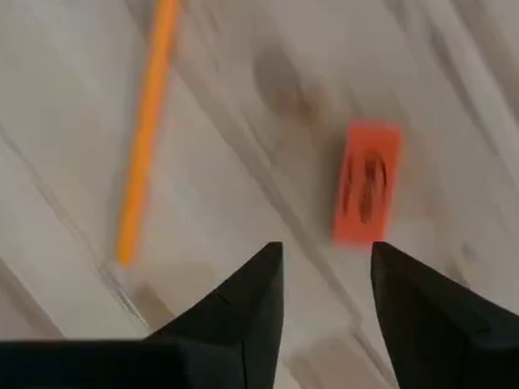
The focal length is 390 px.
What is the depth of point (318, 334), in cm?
16.7
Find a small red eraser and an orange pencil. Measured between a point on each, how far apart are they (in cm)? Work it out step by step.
Small red eraser: at (367, 198), depth ~ 14.1 cm
Orange pencil: at (148, 130), depth ~ 15.1 cm
Difference across the image ~ 8.8 cm
Depth difference = 15.1 - 14.1 = 1.0 cm
Total distance = sqrt(difference across the image**2 + depth difference**2) = sqrt(8.8**2 + 1.0**2) = 8.9 cm
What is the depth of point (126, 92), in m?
0.152
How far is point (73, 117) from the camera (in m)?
0.157
